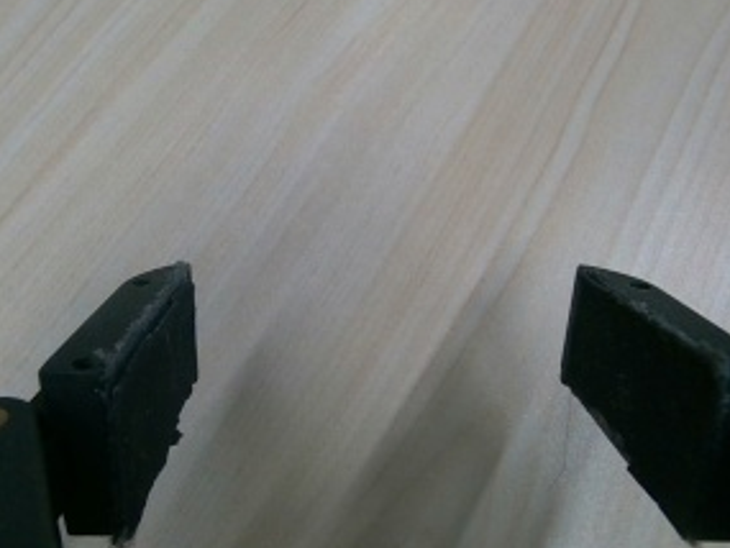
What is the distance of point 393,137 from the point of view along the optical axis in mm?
145

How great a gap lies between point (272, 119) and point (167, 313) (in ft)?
0.260

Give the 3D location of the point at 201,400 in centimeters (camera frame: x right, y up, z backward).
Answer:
(-3.6, -2.8, -12.1)

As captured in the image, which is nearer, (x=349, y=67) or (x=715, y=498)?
(x=715, y=498)

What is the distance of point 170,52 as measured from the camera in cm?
14.8

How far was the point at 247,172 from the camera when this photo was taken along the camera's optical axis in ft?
0.456

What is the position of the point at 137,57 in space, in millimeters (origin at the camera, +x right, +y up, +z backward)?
(-62, 59, -147)

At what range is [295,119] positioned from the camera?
0.145 m

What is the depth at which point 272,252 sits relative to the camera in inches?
5.23

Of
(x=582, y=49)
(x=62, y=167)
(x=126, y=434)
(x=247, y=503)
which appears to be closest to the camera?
(x=126, y=434)

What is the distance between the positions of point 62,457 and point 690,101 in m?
0.166

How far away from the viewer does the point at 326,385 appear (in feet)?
0.406

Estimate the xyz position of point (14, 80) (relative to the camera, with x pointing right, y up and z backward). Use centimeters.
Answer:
(-9.5, 5.2, -14.4)

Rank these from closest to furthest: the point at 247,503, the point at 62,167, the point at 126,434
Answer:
the point at 126,434, the point at 247,503, the point at 62,167

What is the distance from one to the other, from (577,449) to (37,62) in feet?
0.548

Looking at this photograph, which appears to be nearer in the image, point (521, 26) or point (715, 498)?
point (715, 498)

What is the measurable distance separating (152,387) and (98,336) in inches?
0.41

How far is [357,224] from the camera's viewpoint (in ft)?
0.447

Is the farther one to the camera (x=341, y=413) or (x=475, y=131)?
(x=475, y=131)

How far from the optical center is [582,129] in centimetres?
14.8

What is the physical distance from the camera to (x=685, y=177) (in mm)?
145

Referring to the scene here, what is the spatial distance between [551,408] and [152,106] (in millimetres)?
123

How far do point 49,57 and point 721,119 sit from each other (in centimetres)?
18.1
